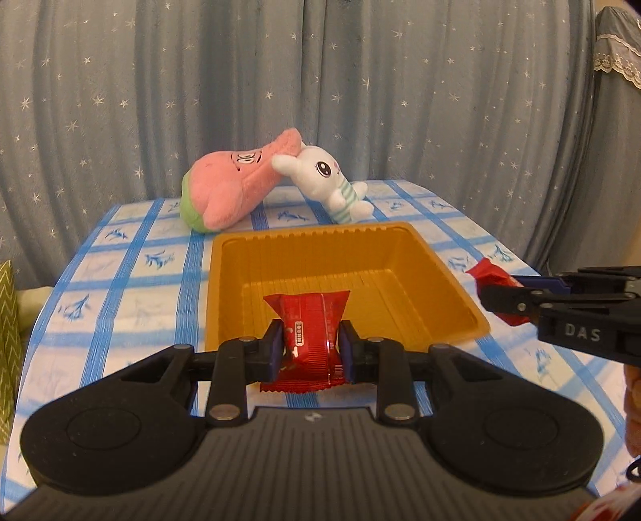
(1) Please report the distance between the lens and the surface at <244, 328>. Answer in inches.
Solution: 12.9 in
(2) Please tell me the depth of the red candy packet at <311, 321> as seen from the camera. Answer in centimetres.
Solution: 14.0 cm
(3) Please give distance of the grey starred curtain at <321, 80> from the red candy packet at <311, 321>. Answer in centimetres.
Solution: 66.6 cm
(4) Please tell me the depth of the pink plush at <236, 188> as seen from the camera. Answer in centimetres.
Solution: 45.6 cm
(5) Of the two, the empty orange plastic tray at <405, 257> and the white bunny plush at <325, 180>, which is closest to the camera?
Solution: the empty orange plastic tray
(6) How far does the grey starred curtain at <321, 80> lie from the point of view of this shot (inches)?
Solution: 24.9 in
